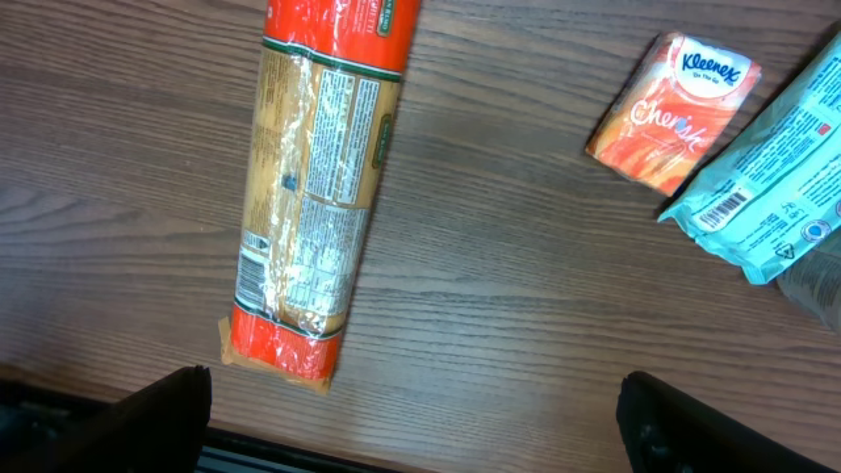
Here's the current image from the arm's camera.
Hey, can you tell whether the small packet located at <693, 80> is left or right of the gripper in this picture? Return JSON.
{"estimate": "right"}
Considering only vertical motion in the image, which direction moves the gripper away from the small packet located at <693, 80>? Return JSON.
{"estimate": "down"}
To back the gripper away from the teal packet located at <757, 208> along the image's horizontal axis, should it move left or right? Return JSON.
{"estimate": "left"}
